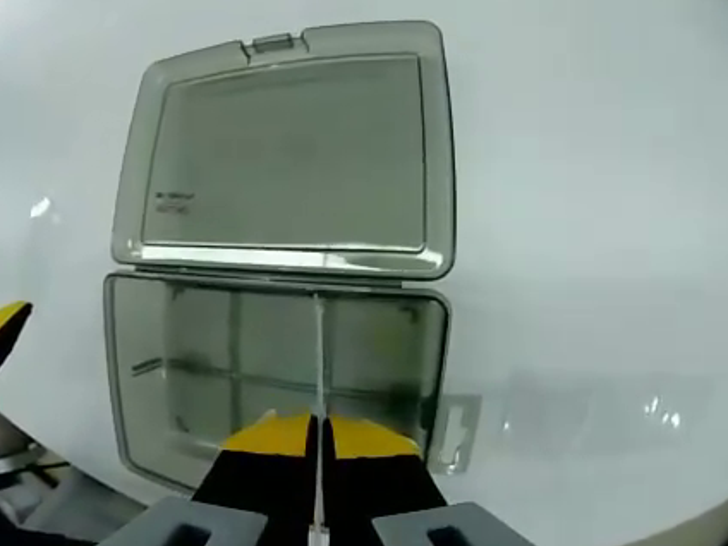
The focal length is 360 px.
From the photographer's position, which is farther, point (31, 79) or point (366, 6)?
point (31, 79)

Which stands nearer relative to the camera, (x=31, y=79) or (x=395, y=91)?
(x=395, y=91)

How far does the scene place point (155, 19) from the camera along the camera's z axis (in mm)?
187

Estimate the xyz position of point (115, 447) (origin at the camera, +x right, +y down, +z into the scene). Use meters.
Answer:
(-0.183, 0.138, 0.206)

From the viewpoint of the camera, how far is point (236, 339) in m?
0.184

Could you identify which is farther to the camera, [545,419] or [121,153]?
[121,153]

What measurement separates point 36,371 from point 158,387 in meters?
0.174

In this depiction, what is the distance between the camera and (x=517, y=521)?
0.549 feet

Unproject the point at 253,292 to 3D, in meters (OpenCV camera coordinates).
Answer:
(-0.057, 0.011, 0.181)

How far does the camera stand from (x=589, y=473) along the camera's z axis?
0.526 feet

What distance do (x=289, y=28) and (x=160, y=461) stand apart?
0.264 metres

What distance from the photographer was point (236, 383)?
186 millimetres

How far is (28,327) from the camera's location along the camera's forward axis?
218mm

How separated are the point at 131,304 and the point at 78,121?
0.574 feet

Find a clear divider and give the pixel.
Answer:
(320,357)

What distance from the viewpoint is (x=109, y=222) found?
0.196 meters

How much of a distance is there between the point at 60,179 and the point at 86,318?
0.114 meters

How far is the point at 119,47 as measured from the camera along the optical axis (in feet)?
0.632
